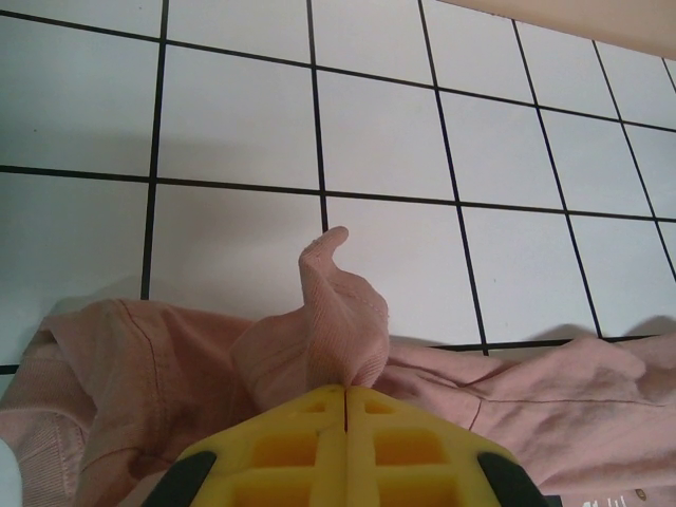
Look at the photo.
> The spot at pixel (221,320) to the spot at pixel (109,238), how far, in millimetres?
73 mm
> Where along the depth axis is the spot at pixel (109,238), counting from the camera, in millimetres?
216 mm
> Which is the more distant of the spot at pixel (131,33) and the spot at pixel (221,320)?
The spot at pixel (131,33)
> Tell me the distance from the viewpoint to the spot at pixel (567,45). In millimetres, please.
401 mm
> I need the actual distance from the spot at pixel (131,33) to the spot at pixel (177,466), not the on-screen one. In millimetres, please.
281 mm
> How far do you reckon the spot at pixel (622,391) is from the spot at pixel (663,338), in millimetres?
70 mm
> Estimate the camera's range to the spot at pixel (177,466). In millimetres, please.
61 mm
